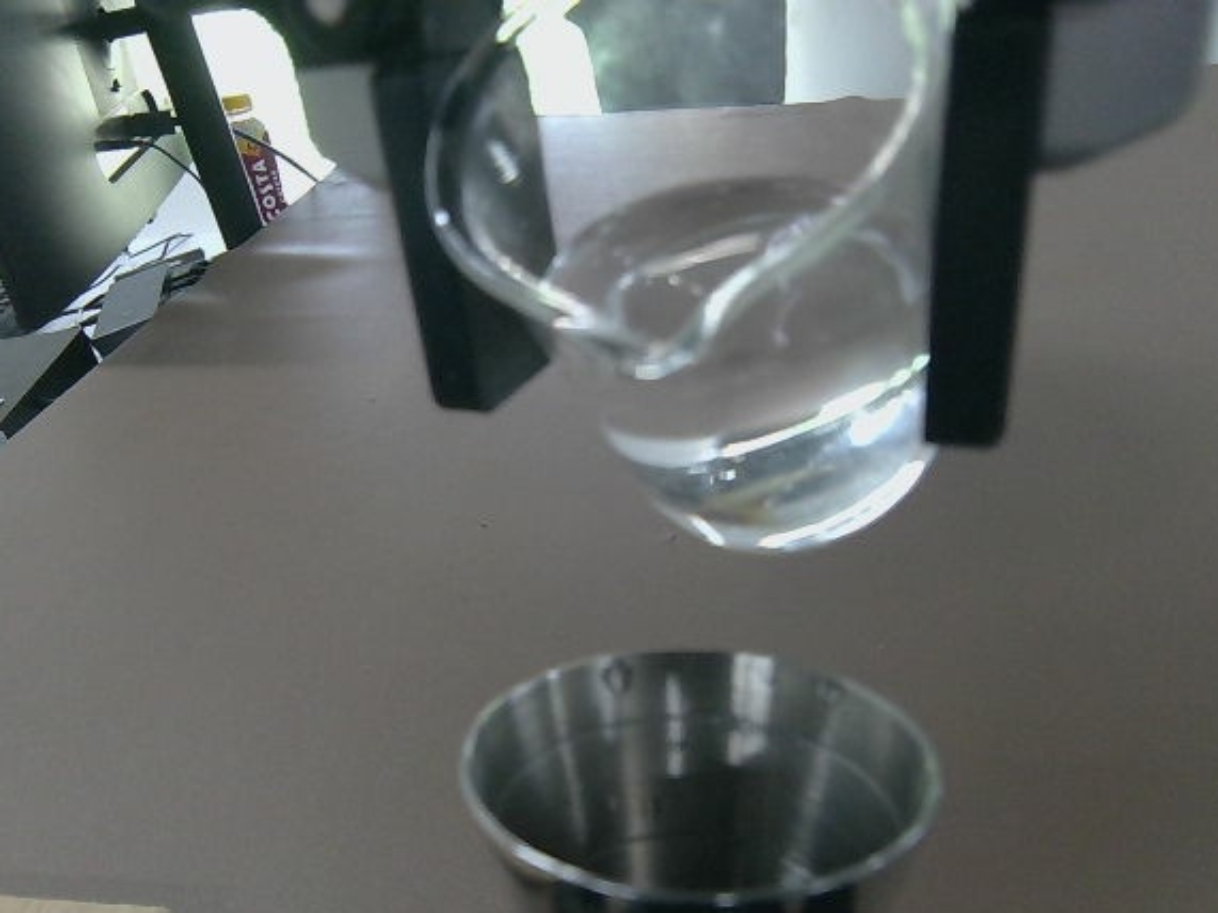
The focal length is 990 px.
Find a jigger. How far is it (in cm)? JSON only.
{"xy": [700, 798], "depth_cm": 12.3}
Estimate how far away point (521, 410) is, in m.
0.582
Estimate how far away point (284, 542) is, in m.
0.501
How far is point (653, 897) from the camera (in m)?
0.081
